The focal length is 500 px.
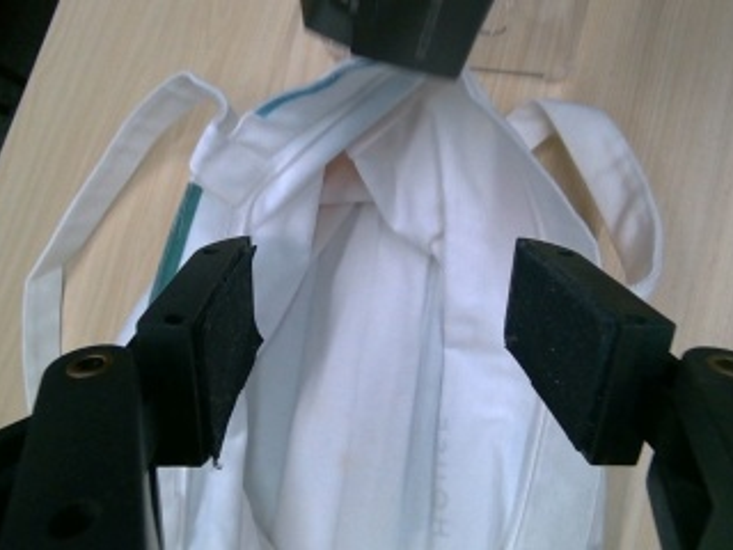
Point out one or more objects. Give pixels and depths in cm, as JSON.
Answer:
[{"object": "bag", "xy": [381, 402], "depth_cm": 27.1}]

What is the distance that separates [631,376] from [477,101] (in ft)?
0.534

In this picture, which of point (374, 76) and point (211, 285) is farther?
point (374, 76)

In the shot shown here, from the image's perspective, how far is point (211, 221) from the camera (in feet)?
0.771

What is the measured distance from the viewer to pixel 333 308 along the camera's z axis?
0.946 feet

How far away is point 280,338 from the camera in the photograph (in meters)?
0.294

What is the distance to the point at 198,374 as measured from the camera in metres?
0.076

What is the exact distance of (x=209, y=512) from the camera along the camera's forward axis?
0.792ft

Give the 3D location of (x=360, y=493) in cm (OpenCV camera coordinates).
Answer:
(-0.3, 11.7, 26.5)

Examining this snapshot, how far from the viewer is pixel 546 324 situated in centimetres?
9.4

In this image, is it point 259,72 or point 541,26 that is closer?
point 541,26

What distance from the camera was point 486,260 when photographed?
0.786 ft

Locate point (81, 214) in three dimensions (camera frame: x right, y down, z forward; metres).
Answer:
(-0.199, -0.042, 0.339)

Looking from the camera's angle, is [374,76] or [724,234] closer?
[374,76]

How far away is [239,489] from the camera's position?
0.817 feet

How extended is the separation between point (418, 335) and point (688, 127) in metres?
0.176

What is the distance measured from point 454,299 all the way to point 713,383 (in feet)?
0.581

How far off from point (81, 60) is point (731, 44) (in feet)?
1.450
